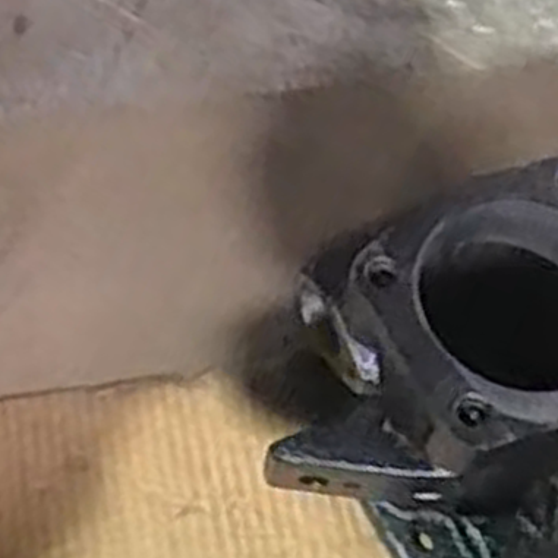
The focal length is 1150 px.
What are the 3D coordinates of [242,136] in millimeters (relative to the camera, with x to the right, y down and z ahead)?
(-18, -70, 571)

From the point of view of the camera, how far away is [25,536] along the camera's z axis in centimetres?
47.5

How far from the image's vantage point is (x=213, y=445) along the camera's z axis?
495 millimetres

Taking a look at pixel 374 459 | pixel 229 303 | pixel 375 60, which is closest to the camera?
pixel 374 459

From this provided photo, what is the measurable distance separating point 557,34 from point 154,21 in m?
0.206

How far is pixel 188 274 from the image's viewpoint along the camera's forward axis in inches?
21.37

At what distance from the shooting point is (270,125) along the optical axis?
0.572m

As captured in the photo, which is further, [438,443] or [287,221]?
[287,221]

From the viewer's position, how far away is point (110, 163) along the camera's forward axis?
0.566 meters

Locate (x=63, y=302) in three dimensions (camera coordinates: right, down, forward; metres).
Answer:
(-0.100, 0.011, 0.533)

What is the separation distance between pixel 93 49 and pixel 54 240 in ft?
0.354

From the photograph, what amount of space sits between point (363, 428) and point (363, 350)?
3.6 cm

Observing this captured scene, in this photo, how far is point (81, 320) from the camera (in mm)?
529

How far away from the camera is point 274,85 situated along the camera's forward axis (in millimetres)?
581

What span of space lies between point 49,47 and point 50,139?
0.171 feet

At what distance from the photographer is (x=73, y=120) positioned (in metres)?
0.573

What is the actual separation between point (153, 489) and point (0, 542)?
6.6 centimetres

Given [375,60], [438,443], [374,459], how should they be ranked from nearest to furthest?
1. [438,443]
2. [374,459]
3. [375,60]

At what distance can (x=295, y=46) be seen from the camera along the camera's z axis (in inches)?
23.31

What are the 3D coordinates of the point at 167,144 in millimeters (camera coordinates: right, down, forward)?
(-55, -67, 572)

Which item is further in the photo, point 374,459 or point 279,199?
point 279,199

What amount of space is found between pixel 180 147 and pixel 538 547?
253 millimetres

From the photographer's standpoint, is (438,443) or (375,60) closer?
(438,443)
